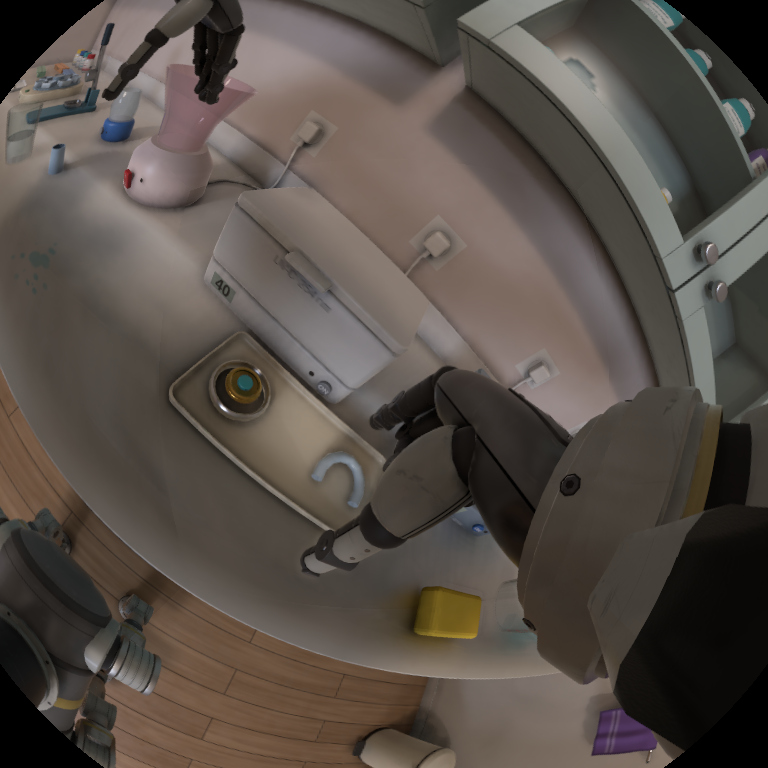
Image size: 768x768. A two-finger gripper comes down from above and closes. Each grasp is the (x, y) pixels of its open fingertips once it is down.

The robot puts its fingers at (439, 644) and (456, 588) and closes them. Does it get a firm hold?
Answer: Yes

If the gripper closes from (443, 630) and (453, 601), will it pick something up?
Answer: No

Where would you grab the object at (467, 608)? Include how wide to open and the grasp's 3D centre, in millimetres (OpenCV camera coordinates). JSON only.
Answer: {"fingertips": [[438, 643], [448, 585]], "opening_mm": 85, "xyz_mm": [77, 295, 278]}

